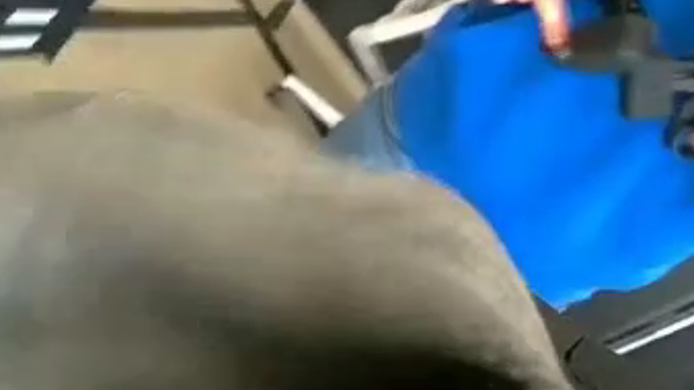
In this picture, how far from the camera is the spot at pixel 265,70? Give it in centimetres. 218.2 centimetres
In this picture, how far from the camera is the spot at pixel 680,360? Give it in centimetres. 195.8 centimetres
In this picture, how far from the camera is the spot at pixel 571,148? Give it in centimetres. 69.6 centimetres
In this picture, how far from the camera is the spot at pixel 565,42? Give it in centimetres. 57.5 centimetres
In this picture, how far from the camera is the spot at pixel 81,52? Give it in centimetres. 169.7 centimetres
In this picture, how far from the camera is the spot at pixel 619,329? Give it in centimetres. 207.5 centimetres
